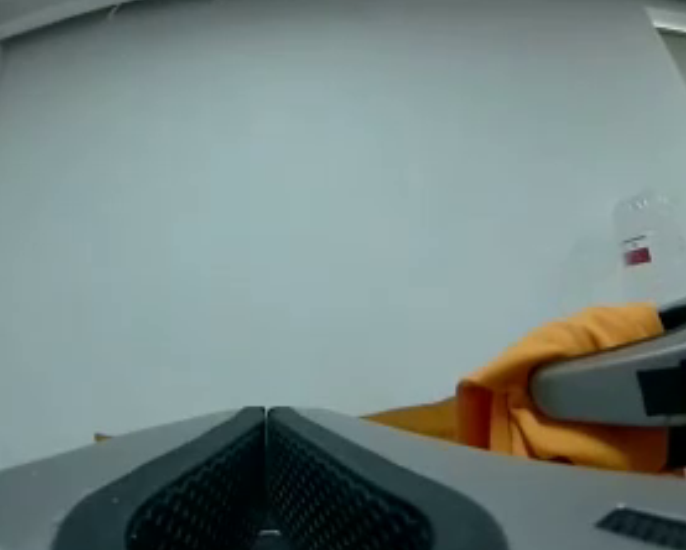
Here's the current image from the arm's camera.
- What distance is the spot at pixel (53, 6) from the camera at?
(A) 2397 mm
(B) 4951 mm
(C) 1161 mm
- (C)
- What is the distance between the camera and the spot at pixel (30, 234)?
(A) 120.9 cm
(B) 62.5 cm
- (A)
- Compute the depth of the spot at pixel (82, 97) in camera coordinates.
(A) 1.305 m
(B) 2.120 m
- (A)
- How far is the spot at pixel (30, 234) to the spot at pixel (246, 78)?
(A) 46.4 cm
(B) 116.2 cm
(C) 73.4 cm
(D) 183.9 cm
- (B)
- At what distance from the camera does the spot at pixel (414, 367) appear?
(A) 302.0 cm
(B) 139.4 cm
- (B)
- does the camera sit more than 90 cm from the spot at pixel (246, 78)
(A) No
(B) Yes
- (B)
